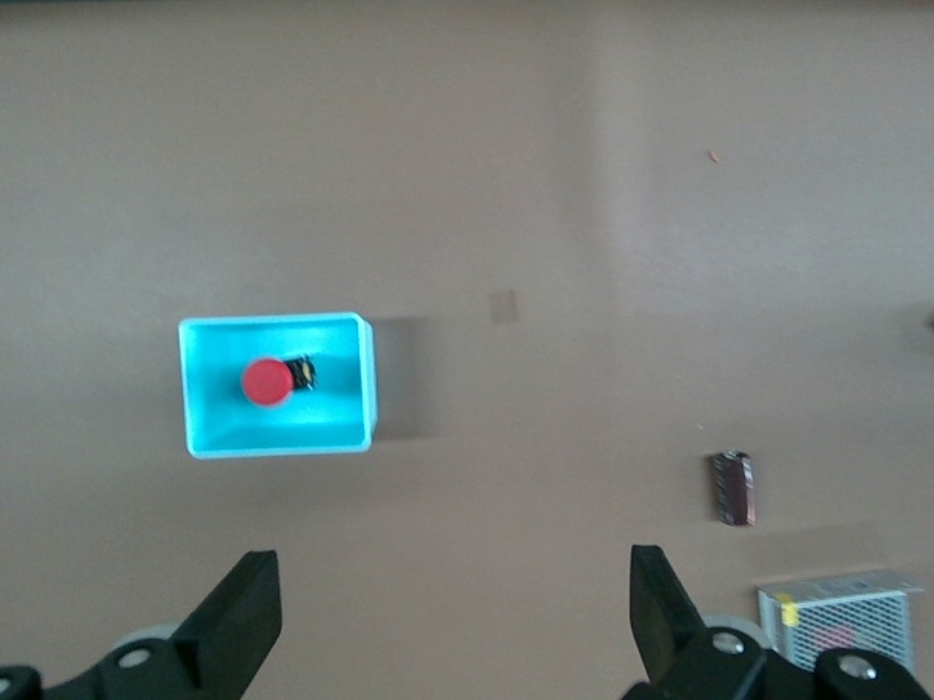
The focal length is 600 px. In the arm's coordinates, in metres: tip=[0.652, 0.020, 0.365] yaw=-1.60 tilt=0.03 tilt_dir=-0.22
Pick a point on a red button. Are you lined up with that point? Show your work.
Red button: at (268, 381)
Going straight down, the gripper lands at: (483, 381)
Offset right in the image ≈ -0.164 m
Offset up in the image ≈ 0.014 m
Image right, in the arm's axes = (cos(yaw), sin(yaw)) = (cos(-1.60), sin(-1.60)) = (-0.029, -1.000)
Image up, in the arm's axes = (-sin(yaw), cos(yaw)) = (1.000, -0.029)
Move = offset right × image right + offset up × image up = -0.164 × (-0.029, -1.000) + 0.014 × (1.000, -0.029) = (0.019, 0.164) m
New position = tip + move = (0.652, 0.020) + (0.019, 0.164) = (0.671, 0.184) m
Distance to move = √(0.019² + 0.164²) = 0.165 m
Lined up (within 0.02 m)? 0.165 ≥ 0.02, so no
